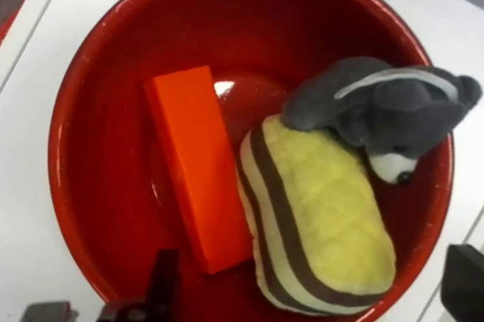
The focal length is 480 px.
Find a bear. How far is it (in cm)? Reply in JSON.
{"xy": [383, 110], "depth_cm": 17.2}
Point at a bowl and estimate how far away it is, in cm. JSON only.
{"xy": [96, 194], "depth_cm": 20.8}
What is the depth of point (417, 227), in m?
0.19
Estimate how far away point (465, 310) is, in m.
0.15
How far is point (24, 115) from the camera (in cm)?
23.4
